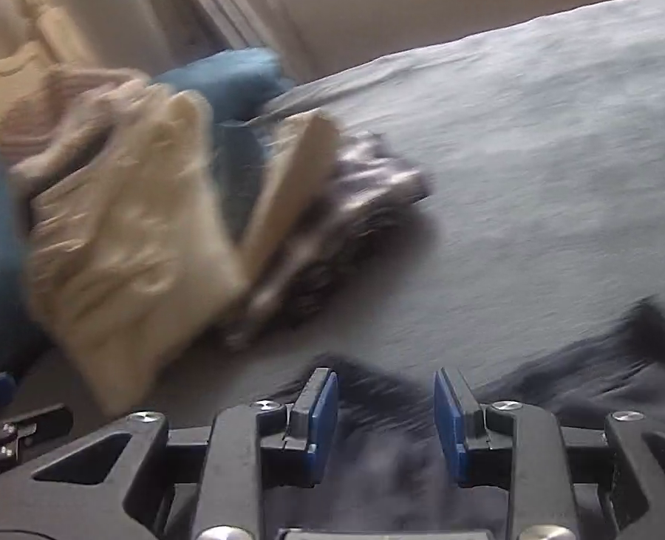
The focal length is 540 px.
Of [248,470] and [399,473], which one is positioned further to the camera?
[399,473]

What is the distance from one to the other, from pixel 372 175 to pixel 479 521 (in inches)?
13.61

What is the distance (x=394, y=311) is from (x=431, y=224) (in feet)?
0.336

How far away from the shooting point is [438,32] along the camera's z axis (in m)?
1.435

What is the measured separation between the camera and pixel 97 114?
546 millimetres

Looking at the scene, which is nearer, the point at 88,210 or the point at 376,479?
the point at 376,479

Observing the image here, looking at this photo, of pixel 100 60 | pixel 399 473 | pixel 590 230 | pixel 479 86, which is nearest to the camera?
pixel 399 473

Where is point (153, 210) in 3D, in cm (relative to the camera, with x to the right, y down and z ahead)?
(-17.0, -5.5, 50.1)

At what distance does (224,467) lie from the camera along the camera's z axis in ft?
0.251

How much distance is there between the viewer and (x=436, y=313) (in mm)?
402

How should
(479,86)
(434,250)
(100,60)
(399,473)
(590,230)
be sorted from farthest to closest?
(100,60), (479,86), (434,250), (590,230), (399,473)

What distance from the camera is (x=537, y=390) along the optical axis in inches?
11.88

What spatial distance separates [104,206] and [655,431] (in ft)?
1.627

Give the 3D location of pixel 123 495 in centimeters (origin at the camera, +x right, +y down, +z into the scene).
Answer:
(-2.9, 3.1, 6.8)

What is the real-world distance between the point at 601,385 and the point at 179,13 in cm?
159.3

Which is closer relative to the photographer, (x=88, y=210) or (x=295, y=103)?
(x=88, y=210)

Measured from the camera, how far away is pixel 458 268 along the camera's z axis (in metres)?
0.425

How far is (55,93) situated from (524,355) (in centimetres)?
59.9

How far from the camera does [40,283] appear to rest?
0.479 meters

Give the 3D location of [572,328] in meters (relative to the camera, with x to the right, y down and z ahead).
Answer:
(0.152, 0.038, 0.327)

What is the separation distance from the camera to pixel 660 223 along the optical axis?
34.3 centimetres

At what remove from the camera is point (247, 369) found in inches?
18.40

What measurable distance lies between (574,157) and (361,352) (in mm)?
256
